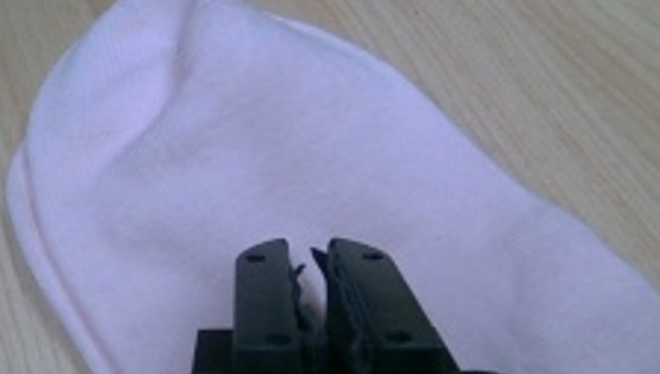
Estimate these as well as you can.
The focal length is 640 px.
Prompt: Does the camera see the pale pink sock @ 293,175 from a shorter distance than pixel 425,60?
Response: yep

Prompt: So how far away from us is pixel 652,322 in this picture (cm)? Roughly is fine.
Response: approximately 12 cm

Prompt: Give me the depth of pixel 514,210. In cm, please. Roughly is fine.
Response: approximately 12 cm

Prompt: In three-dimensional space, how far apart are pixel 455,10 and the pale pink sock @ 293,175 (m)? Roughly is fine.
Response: approximately 0.07 m

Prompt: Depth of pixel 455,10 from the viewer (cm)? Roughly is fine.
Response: approximately 17 cm

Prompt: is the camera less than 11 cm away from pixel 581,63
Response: nope

